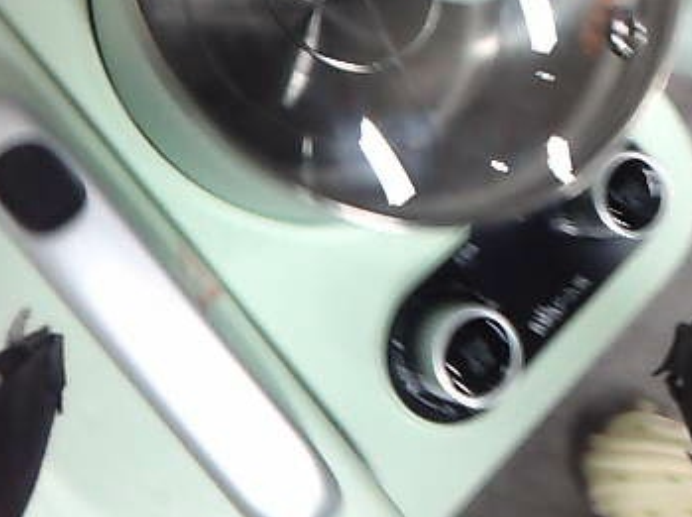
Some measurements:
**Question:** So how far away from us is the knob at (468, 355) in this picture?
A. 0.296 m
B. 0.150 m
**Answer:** A

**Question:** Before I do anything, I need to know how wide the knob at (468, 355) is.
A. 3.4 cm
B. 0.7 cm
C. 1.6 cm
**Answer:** A

